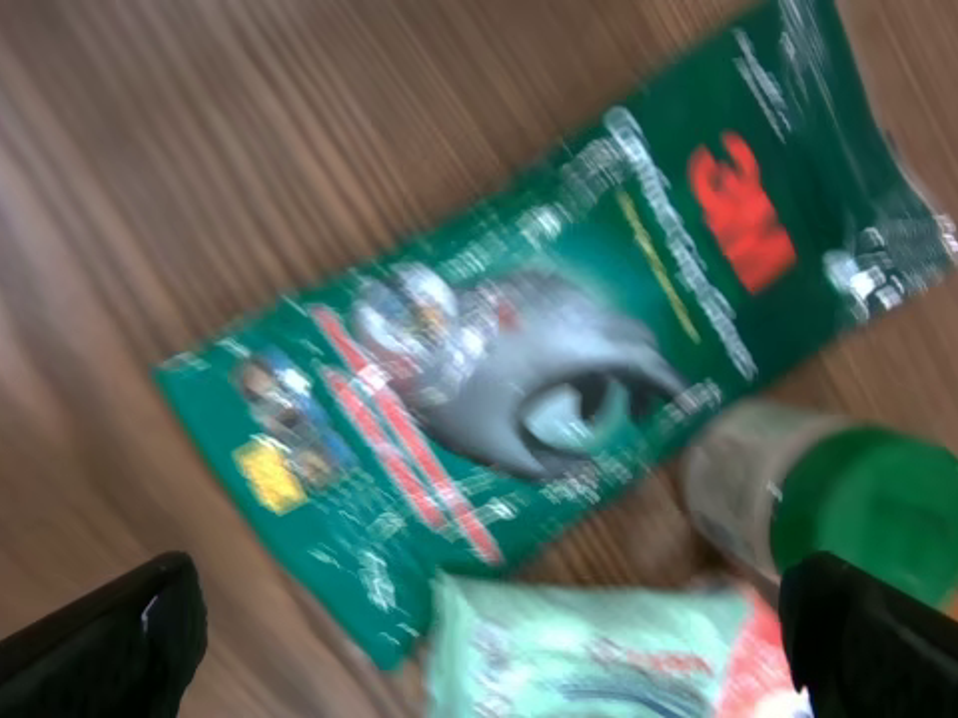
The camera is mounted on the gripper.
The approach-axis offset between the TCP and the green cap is 9 centimetres.
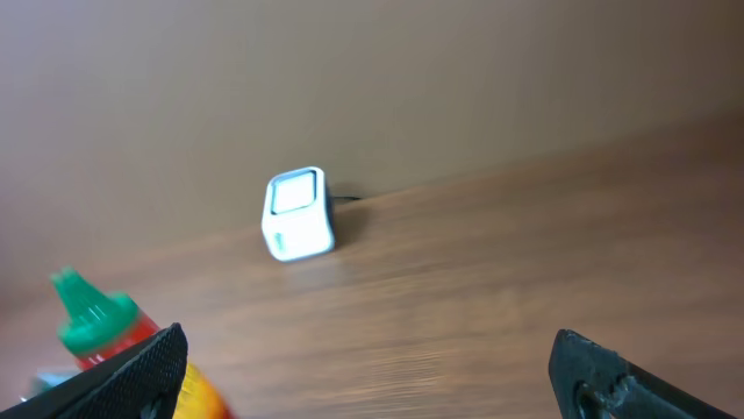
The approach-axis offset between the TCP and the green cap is 10 centimetres.
